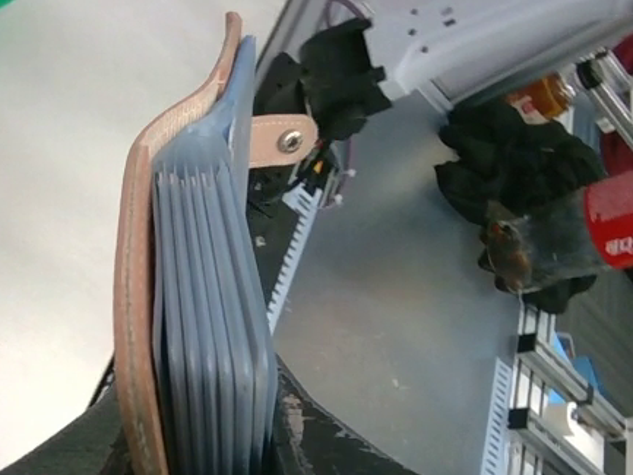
### depth from camera for the point at 141,369
72 millimeters

### Hey, which is nearer the camera, the point at 456,409 or the point at 5,95?
the point at 5,95

### I'd like to know which is nearer the camera: the point at 70,320 or the point at 258,412.
the point at 258,412

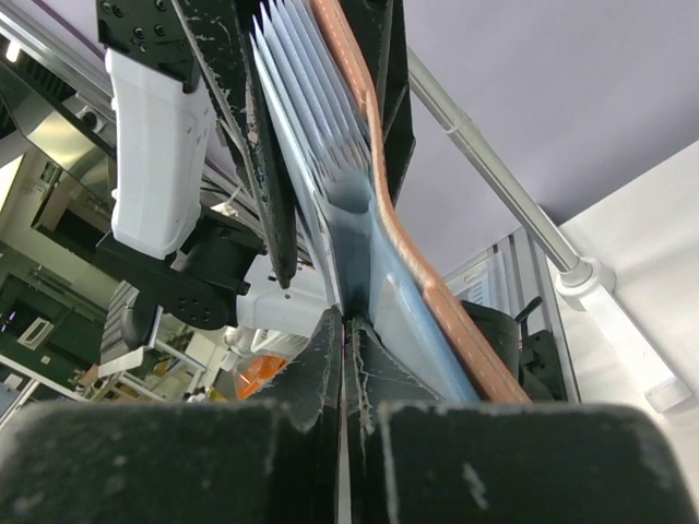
### depth from camera for the point at 576,378
480 millimeters

### Hey, which is nearer the camera, the point at 62,288 or the point at 315,358?
the point at 315,358

### I'd like to know which is nearer the camera: the point at 575,238 or the point at 8,133.
the point at 575,238

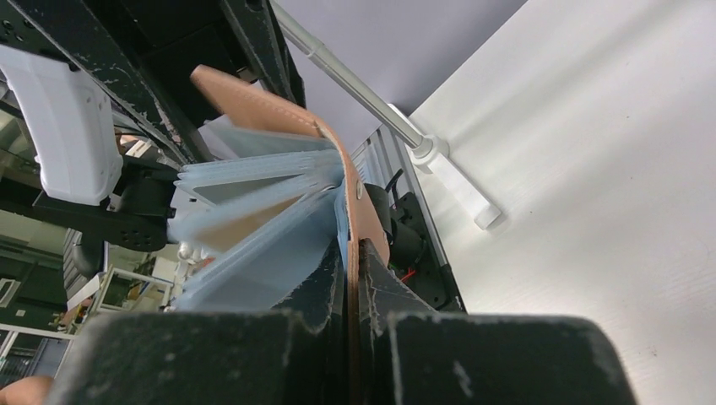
### depth from camera for the point at 589,146
395 millimeters

### Hey, which is nearer the camera, the point at 263,180 or the point at 448,278?
the point at 263,180

### I'd like to know which is nearer the camera: the point at 29,336 or the point at 500,245.
the point at 500,245

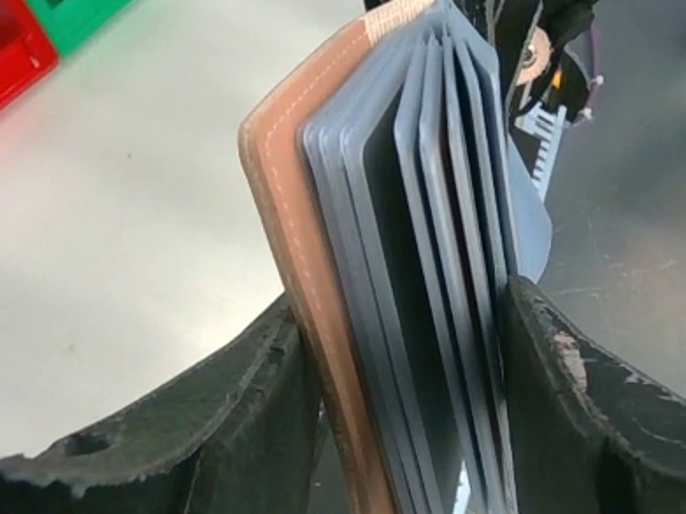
### depth from camera for the point at 78,465
69 millimeters

### Hey, which is nearer the camera, the point at 35,13 or the point at 365,151?
the point at 365,151

### I'd like to know which is nearer the camera: the point at 488,320 or the point at 20,448.
the point at 488,320

